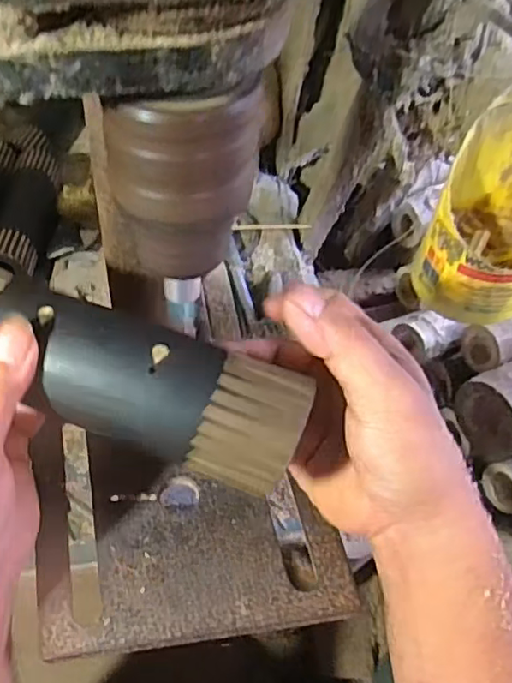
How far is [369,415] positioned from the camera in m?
0.252

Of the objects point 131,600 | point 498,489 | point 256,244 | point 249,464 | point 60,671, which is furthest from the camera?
point 60,671

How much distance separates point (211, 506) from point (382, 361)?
0.126 m

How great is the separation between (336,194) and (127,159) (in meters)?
0.485

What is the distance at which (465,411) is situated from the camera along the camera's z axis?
599mm

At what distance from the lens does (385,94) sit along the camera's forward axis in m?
0.479

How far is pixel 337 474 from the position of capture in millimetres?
292

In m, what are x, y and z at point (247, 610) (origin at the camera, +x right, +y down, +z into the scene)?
(-0.004, 0.134, 0.277)

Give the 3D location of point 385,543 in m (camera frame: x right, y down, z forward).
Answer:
(0.061, 0.098, 0.283)

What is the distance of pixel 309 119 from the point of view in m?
0.725

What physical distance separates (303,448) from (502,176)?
31.6cm

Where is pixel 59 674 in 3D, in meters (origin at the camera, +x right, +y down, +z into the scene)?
(-0.311, 0.533, 0.839)

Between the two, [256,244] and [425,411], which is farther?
[256,244]

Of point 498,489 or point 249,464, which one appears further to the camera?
point 498,489

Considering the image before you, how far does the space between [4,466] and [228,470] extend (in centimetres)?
9.4

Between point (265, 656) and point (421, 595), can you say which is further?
point (265, 656)

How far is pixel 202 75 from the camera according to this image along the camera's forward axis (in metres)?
0.135

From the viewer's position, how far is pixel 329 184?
62.2 cm

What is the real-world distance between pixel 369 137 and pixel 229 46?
1.433 feet

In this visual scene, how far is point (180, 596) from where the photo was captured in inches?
10.92

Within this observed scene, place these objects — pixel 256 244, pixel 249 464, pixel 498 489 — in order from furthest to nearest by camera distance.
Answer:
pixel 256 244 > pixel 498 489 > pixel 249 464

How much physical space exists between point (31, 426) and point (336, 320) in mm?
165

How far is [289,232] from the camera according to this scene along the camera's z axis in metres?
0.685
